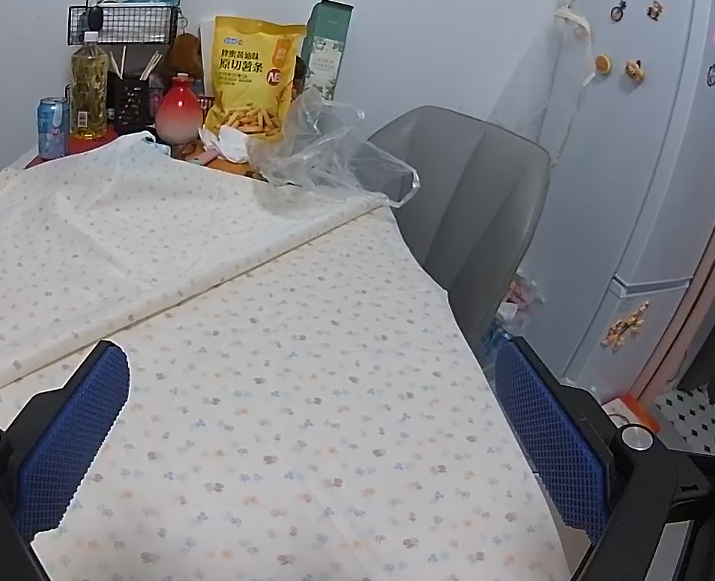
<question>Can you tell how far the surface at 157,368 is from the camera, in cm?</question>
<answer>~38.6 cm</answer>
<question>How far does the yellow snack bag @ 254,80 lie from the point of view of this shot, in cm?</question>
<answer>~88.2 cm</answer>
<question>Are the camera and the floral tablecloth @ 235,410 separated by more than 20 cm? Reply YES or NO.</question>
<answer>YES</answer>
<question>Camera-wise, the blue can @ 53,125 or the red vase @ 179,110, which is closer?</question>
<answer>The blue can</answer>
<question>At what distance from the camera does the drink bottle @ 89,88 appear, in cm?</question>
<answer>~76.5 cm</answer>
